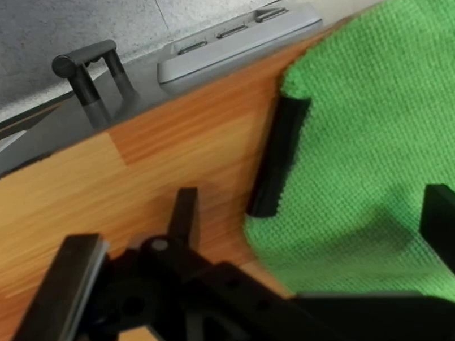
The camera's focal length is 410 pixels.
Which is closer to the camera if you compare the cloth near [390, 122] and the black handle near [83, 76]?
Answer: The cloth.
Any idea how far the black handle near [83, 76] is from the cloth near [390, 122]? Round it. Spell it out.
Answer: Twenty-four centimetres.
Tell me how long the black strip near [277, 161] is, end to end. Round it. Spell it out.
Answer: Five centimetres.
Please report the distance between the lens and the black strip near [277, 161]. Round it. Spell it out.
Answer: Seventeen centimetres.
